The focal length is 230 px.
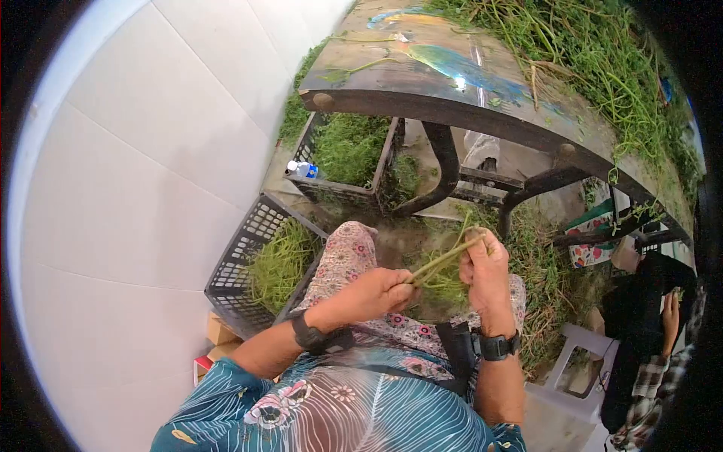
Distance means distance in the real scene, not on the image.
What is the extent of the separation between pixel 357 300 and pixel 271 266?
0.625m

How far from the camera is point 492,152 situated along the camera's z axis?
20.43 inches

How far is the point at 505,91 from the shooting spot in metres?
0.208

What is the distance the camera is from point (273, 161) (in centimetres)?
112.9

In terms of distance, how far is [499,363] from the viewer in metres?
0.228

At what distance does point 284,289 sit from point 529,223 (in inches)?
41.72

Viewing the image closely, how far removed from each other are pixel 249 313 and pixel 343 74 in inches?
35.55

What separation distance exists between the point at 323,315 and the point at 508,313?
0.755 feet

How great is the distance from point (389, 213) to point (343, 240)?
51.3 cm

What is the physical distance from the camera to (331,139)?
850mm

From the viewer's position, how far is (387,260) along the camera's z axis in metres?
0.963

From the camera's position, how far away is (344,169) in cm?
80.9

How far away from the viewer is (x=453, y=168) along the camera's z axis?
1.588 ft

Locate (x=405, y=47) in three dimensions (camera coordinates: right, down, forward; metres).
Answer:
(0.065, -0.268, 0.249)

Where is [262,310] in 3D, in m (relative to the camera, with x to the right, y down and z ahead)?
(-0.430, 0.340, 0.914)

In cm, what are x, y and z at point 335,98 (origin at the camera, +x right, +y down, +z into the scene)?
(-3.2, -17.6, 26.4)

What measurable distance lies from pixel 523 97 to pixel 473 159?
39.6cm

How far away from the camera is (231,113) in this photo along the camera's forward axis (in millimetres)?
804
